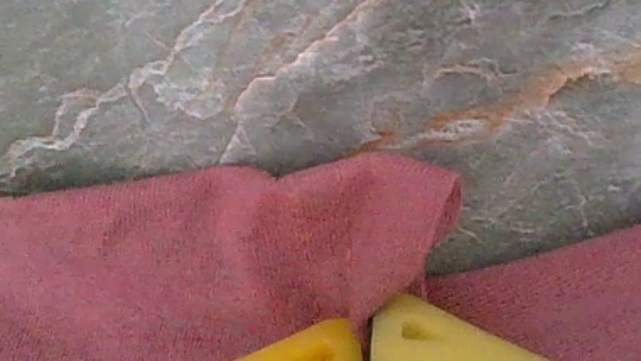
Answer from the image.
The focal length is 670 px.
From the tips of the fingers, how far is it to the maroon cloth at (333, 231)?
approximately 17 millimeters

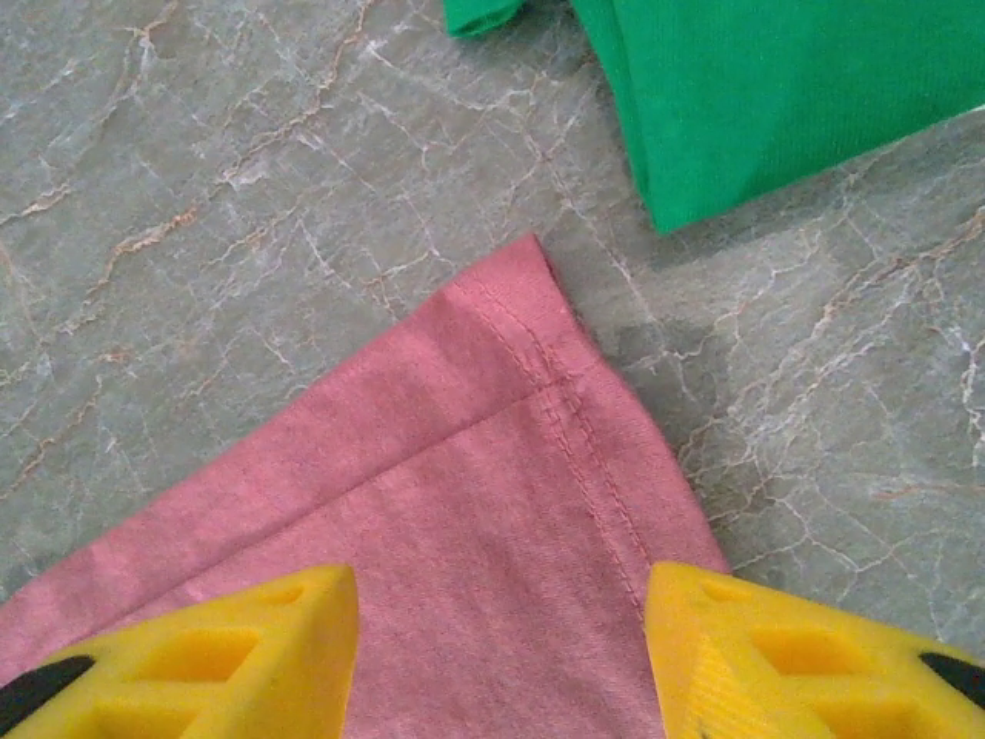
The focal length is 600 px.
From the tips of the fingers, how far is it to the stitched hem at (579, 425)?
approximately 42 millimeters

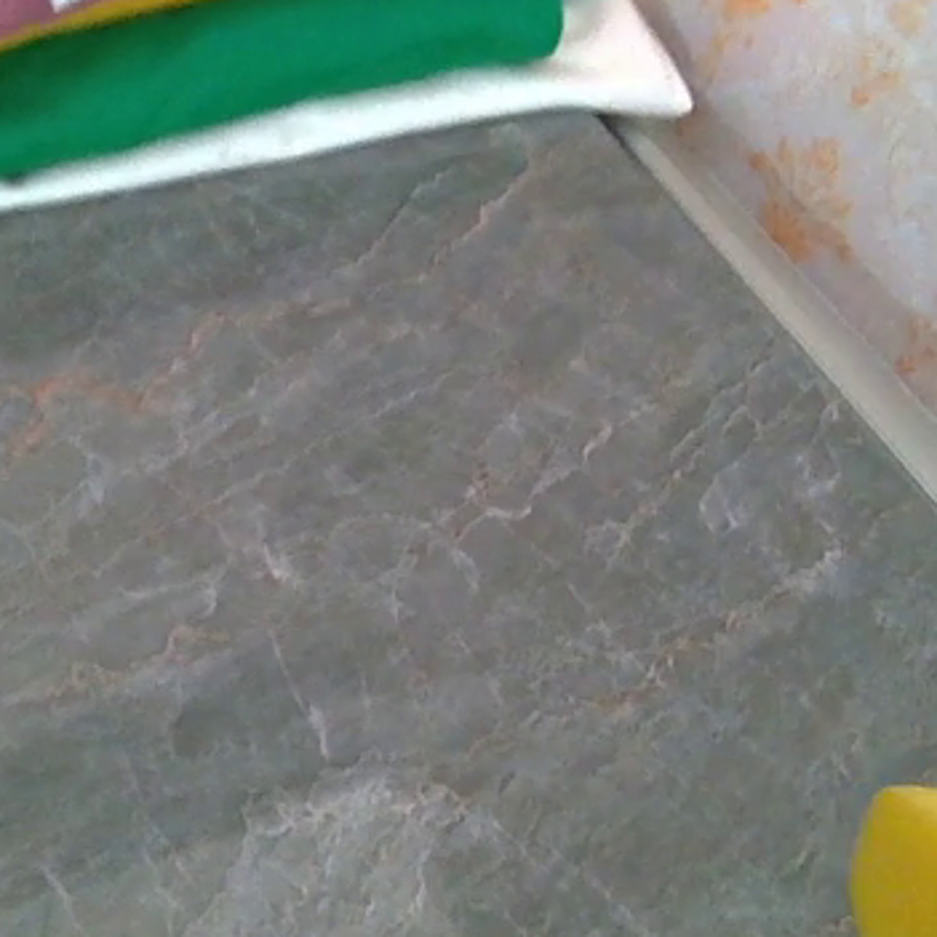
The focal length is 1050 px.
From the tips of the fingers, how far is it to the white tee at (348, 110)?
approximately 284 millimeters

